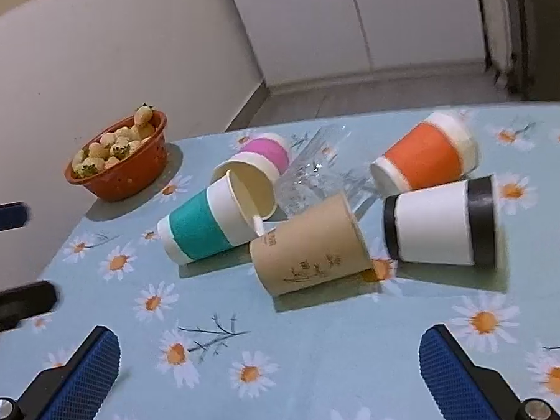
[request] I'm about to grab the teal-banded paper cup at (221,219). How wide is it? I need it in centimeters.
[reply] 6.0 cm
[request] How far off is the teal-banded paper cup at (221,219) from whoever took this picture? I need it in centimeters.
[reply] 35.1 cm
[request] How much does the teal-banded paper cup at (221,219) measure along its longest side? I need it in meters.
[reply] 0.105 m
